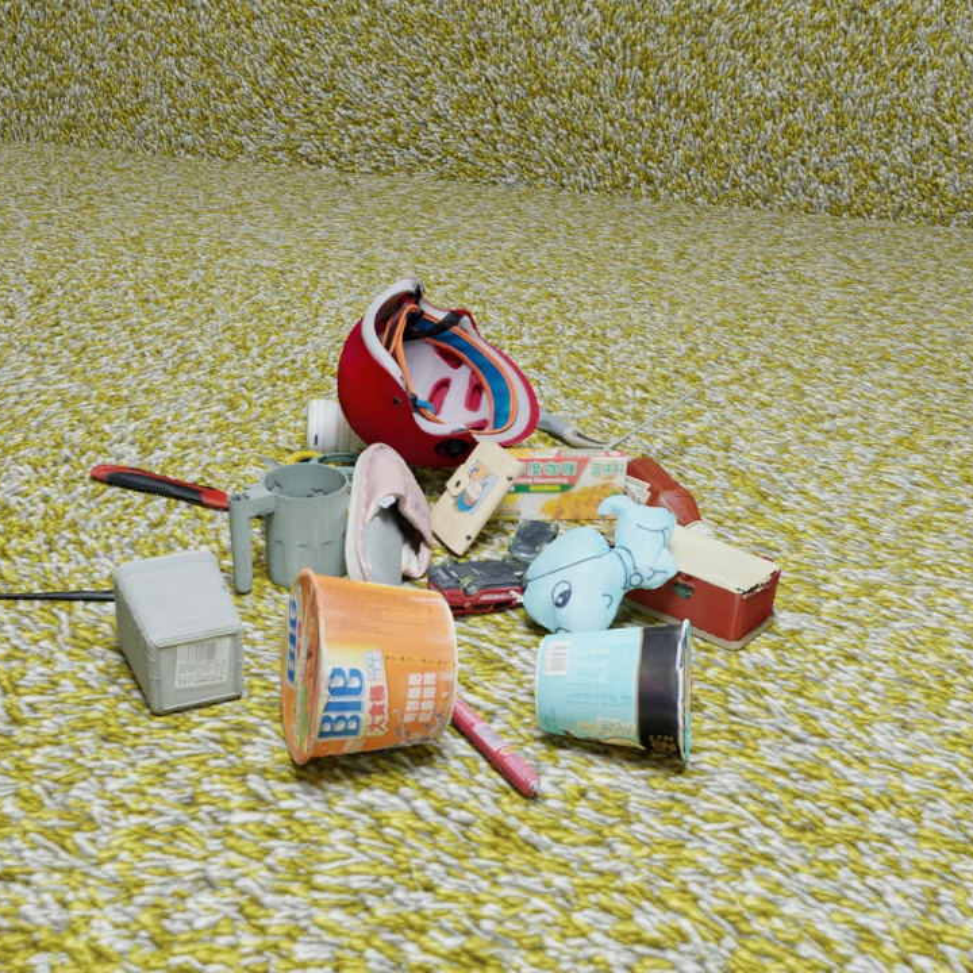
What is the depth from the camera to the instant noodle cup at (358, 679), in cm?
97.3
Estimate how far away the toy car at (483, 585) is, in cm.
119.1
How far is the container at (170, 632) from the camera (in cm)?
104.9
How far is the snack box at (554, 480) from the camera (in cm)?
137.0
